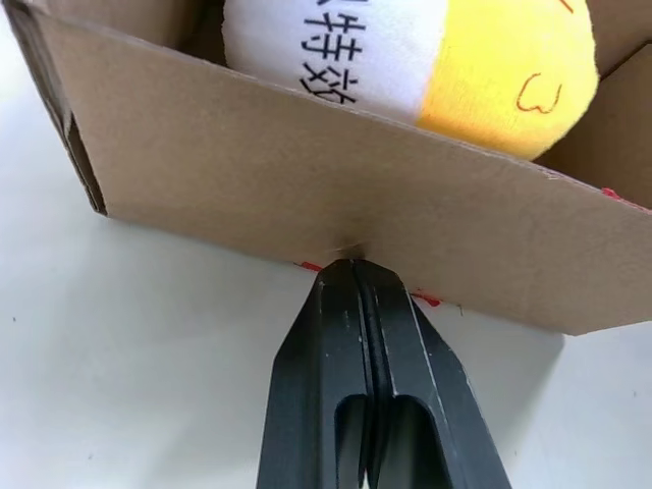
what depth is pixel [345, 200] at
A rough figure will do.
7cm
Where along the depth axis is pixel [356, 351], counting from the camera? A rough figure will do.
6cm
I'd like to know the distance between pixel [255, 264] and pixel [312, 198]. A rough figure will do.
4cm
